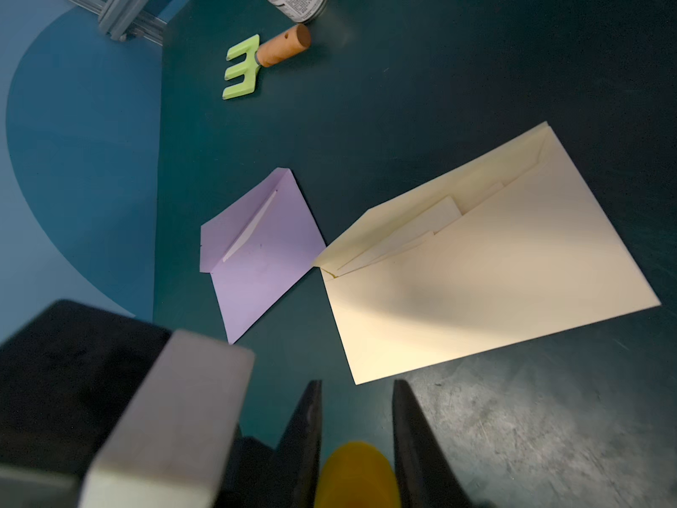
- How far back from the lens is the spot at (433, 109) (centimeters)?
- about 23 centimeters
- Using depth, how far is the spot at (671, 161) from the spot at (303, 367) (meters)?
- about 0.33 meters
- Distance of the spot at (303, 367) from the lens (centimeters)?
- about 32 centimeters
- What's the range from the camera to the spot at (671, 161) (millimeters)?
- about 144 millimeters
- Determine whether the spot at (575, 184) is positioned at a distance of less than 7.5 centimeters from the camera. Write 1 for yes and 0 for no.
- 0
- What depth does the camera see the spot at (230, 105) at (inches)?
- about 17 inches
